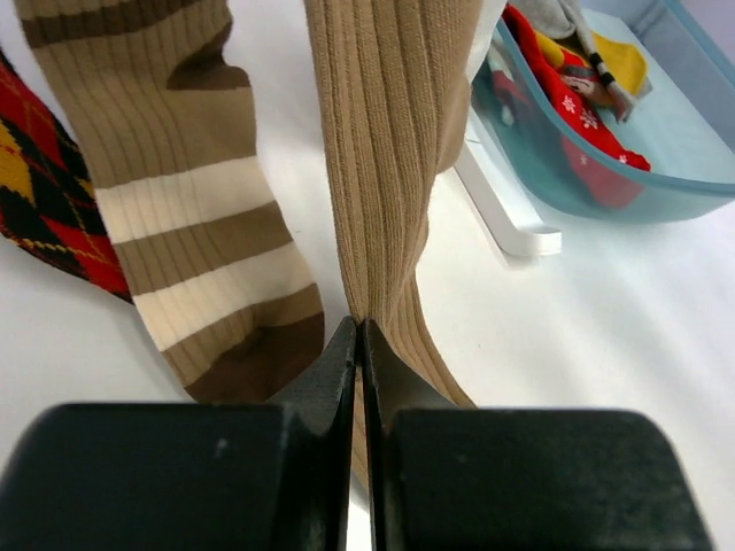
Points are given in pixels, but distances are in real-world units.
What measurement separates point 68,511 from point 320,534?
4.1 centimetres

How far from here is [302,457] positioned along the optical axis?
0.04 metres

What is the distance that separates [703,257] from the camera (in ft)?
1.30

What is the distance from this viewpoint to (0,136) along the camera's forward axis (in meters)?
0.16

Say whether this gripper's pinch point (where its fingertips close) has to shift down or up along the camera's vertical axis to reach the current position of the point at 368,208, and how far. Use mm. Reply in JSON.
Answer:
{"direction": "up", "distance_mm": 37}

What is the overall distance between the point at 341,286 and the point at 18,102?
157 millimetres

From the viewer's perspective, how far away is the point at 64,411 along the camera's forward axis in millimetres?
35

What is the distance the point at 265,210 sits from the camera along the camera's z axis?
0.21m

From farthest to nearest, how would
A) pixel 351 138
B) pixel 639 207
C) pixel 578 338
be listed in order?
pixel 639 207 → pixel 578 338 → pixel 351 138

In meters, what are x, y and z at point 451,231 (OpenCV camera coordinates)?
(0.054, -0.030, 0.293)

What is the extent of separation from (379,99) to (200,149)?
0.321ft

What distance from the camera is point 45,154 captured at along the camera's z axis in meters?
0.18

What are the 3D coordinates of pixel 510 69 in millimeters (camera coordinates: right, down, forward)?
(96, -141, 303)

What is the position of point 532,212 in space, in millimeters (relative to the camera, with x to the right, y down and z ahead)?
(110, -44, 304)

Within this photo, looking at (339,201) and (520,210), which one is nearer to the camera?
(339,201)

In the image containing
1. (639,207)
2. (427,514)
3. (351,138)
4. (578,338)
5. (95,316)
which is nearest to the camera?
(427,514)

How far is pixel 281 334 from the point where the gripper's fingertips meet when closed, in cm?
6.1

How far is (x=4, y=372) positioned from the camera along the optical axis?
16.5 centimetres

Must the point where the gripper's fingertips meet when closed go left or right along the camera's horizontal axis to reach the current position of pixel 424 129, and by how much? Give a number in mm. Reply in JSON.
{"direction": "right", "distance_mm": 18}

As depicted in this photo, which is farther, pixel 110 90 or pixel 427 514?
pixel 110 90

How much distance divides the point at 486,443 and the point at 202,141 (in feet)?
0.59

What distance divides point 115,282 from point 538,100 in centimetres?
25.3

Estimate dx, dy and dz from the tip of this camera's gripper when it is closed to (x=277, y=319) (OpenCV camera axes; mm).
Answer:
(-37, 0, 50)

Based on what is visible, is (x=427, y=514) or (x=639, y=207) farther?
(x=639, y=207)

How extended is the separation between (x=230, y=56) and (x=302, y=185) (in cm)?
11.1

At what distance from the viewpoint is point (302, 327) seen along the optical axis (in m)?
0.20

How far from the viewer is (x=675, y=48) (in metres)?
0.69
